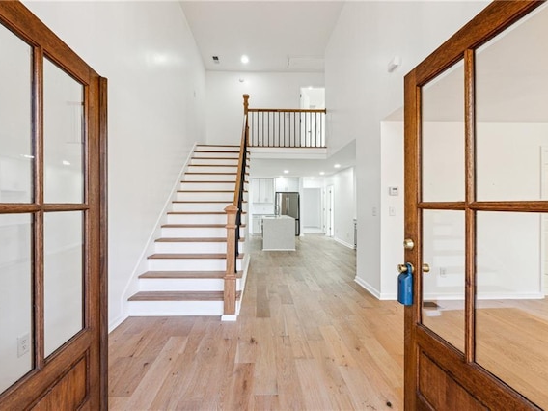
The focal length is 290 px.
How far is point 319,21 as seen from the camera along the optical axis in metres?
5.37

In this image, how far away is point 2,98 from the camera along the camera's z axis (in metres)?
1.04

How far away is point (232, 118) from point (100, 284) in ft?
24.7

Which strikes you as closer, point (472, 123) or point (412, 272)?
point (472, 123)

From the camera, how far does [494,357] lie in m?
0.97

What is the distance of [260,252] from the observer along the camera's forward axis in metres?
7.09

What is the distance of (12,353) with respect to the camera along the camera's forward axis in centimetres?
93

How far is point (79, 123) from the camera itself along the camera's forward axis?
116 centimetres

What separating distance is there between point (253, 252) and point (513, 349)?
6.23 metres

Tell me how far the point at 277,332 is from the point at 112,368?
1293mm

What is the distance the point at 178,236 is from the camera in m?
4.03

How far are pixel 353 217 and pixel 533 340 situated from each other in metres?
6.98

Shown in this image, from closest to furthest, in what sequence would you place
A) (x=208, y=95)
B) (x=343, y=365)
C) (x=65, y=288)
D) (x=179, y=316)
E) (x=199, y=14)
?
(x=65, y=288) < (x=343, y=365) < (x=179, y=316) < (x=199, y=14) < (x=208, y=95)

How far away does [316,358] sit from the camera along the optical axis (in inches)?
85.1

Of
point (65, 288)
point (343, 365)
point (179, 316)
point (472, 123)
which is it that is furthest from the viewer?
point (179, 316)

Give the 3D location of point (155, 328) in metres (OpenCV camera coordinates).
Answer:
(-1.09, 1.13, 2.67)

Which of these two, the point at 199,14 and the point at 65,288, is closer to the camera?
the point at 65,288

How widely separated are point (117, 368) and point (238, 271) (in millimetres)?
1526

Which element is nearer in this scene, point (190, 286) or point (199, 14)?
point (190, 286)

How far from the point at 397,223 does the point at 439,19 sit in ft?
6.88

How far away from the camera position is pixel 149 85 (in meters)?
3.55

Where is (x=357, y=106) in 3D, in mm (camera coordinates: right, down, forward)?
(1209, -1434, 4240)

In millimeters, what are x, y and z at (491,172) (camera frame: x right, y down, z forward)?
(739, -113, 998)
